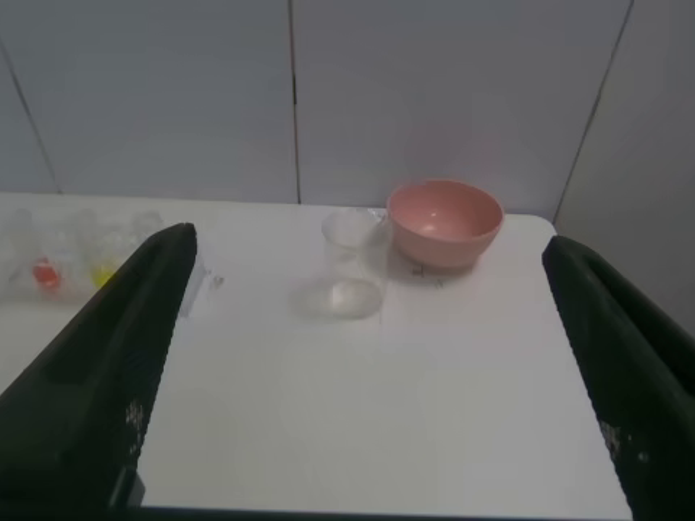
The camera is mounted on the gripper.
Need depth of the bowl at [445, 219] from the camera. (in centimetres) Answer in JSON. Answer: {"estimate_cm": 65.7}
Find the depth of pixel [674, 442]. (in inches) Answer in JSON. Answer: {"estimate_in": 2.9}
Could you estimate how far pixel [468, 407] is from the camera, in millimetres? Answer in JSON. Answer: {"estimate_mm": 463}
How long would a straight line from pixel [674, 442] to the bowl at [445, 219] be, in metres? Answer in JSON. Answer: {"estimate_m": 0.594}
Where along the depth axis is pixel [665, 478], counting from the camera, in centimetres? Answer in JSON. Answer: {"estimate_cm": 7.6}
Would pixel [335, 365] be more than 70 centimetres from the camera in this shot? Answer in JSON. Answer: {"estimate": false}
